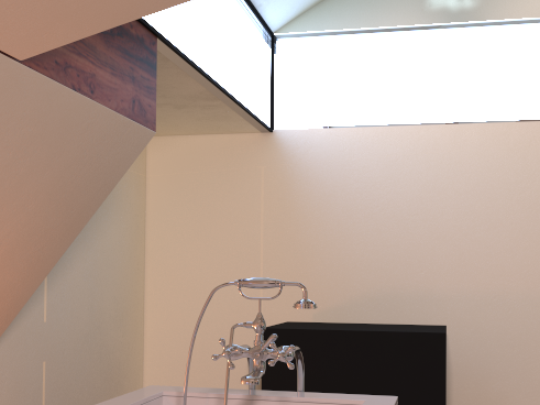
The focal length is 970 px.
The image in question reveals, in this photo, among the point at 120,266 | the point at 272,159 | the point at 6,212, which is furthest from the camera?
the point at 272,159

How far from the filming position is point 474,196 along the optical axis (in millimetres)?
5782

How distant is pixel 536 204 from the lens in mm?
5719

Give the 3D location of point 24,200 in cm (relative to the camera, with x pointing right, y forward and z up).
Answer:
(-77, 301, 1)

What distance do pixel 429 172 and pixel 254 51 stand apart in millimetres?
1239

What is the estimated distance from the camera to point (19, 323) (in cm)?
423

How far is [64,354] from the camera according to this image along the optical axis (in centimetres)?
475

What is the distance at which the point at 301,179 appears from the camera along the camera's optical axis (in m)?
5.96

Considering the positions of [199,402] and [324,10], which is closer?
[199,402]

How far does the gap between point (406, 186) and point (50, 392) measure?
8.07 feet

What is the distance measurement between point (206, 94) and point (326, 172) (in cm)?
137

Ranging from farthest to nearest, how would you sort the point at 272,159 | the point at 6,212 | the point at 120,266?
the point at 272,159 → the point at 120,266 → the point at 6,212

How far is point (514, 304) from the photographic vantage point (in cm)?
569

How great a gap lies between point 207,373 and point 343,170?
149cm

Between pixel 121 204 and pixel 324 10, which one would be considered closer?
pixel 121 204

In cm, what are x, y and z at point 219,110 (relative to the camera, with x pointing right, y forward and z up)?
(-27, 525, 49)

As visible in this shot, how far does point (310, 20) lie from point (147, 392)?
11.7 ft

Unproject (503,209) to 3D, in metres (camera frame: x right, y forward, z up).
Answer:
(1.32, 5.75, -0.05)

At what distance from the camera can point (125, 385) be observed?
5.70 metres

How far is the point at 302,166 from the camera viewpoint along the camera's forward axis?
5973 mm

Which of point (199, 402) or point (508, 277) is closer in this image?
point (199, 402)

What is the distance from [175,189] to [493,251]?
75.8 inches

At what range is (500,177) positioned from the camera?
18.9 feet
